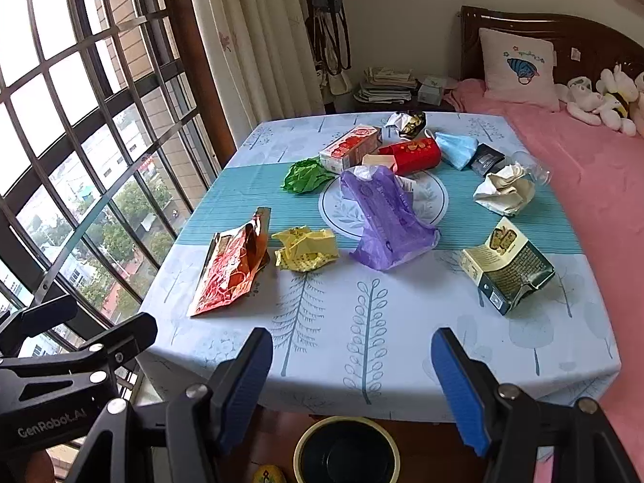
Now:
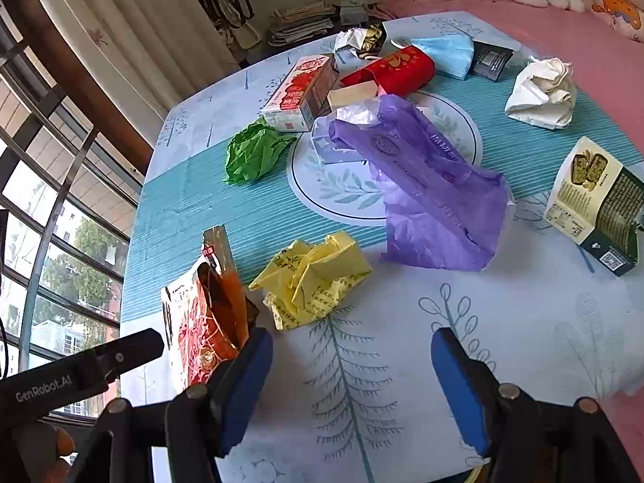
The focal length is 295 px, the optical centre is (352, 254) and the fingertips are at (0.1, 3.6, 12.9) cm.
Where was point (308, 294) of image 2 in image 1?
[298, 252]
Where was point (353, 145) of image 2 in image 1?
[349, 185]
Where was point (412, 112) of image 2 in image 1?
[392, 179]
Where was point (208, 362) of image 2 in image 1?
[230, 271]
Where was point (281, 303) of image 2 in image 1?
[283, 252]
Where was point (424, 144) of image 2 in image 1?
[395, 199]
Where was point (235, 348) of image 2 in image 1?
[248, 271]
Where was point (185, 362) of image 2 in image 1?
[212, 273]
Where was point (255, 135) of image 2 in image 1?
[309, 166]
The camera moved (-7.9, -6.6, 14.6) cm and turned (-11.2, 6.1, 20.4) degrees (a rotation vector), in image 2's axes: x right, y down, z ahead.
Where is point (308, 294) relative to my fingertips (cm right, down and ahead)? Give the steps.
Same point in image 1: (298, 252)
Lens distortion: small
With the camera's turn undone = (298, 252) rotated by (11.2, -6.1, -20.4) degrees = (257, 220)
Shift in y = 220 − 294 = -74 px
Pixels from centre = 220 − 254 = -34 px
Depth = (focal length × move down − pixels from centre × move ahead) / shift = (295 × (-6.6) − (-34) × 14.6) / (-74) = (-1947 − (-496.4)) / (-74) = -1450.6 / (-74) = 19.6 cm
Right of the camera = (x − centre x) × depth / focal length = (308 − 352) × 19.6 / 295 = -2.9 cm
Down from the camera = (y − centre y) × depth / focal length = (294 − 254) × 19.6 / 295 = 2.7 cm
From the fingertips = (right, down, depth) − fingertips = (-2.9, 2.7, 19.6) − (0.1, 3.6, 12.9) = (-3.0, -0.9, 6.7) cm
Between the fingers? no
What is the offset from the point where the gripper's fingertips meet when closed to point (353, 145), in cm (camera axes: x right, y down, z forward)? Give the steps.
Same point in image 1: (349, 185)
Lens distortion: small
With the camera's turn undone = (349, 185) rotated by (11.2, -6.1, -20.4) degrees = (280, 132)
Shift in x = 280 − 353 = -73 px
Pixels from centre = 280 − 352 = -72 px
Depth = (focal length × move right − pixels from centre × move ahead) / shift = (295 × (-7.9) − (-72) × 14.6) / (-73) = (-2330.5 − (-1051.2)) / (-73) = -1279.3 / (-73) = 17.5 cm
Right of the camera ≈ 0.1 cm
Down from the camera ≈ -6.8 cm
From the fingertips = (right, down, depth) − fingertips = (0.1, -6.8, 17.5) − (0.1, 3.6, 12.9) = (0.0, -10.4, 4.6) cm
Between the fingers? no
